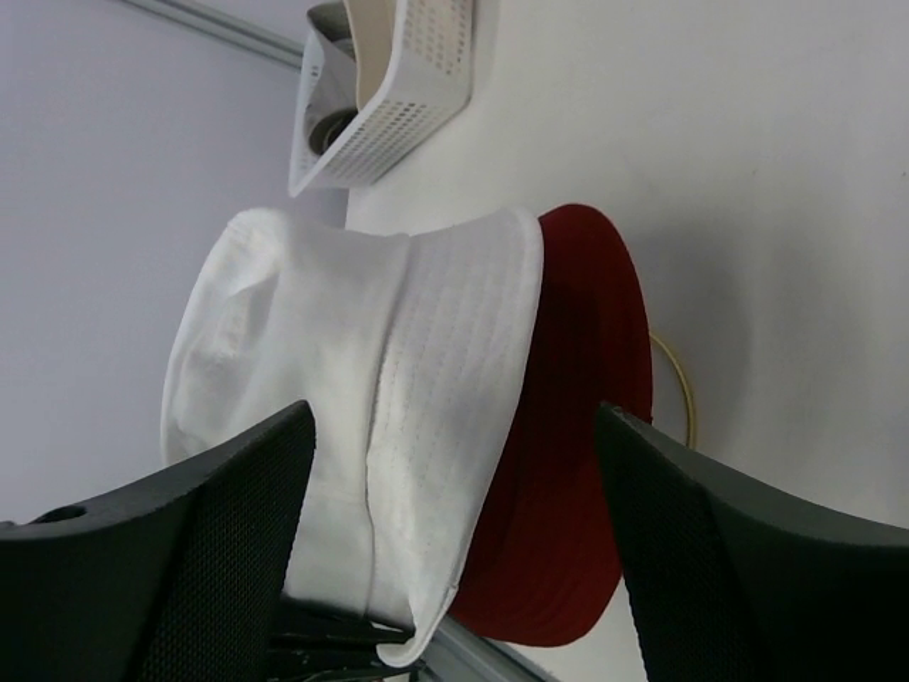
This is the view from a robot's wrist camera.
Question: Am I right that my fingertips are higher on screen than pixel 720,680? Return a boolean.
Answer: True.

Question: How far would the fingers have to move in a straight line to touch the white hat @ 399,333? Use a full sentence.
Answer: The distance from the fingertips to the white hat @ 399,333 is 49mm.

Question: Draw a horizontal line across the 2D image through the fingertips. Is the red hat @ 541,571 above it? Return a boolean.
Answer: False.

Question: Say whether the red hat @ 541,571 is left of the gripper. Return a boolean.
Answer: False

